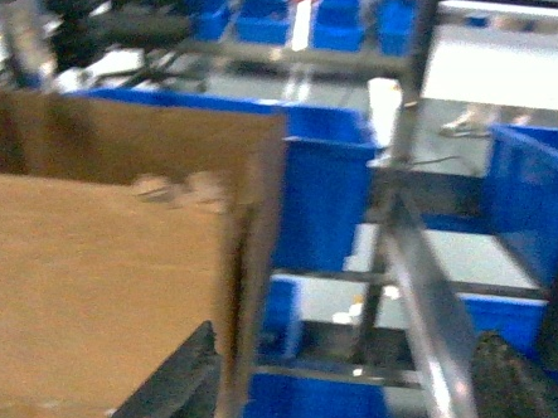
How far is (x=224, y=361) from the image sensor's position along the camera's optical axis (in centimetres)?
29.3

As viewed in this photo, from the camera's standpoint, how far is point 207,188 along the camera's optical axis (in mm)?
274

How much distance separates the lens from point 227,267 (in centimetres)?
27.7

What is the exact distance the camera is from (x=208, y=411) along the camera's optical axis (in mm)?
89

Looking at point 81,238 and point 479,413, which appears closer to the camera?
point 479,413

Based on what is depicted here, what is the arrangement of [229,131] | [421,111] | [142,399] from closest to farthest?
[142,399], [229,131], [421,111]

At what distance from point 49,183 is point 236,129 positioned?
0.30 meters

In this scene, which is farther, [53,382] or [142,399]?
[53,382]

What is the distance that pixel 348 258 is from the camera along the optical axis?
29.19 inches

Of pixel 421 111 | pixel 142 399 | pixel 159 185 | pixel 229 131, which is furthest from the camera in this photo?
pixel 421 111

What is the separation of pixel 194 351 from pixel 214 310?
199 mm

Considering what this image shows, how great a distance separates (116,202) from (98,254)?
0.112 ft

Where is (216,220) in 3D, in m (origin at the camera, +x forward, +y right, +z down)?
(0.264, -0.032, 0.006)

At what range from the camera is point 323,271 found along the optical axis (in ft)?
2.42

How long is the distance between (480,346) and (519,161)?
80.0 centimetres

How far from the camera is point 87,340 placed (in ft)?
0.99

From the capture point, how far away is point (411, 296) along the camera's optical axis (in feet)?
1.95

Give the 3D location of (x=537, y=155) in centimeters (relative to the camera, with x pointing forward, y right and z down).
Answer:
(73.8, 38.3, -7.9)

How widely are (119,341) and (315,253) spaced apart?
0.44 m

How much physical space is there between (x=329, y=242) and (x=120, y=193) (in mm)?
477

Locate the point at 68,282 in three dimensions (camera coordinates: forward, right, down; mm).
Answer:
(288, -118, 42)

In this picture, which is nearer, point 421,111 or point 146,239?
point 146,239

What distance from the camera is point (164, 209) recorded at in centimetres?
26.5
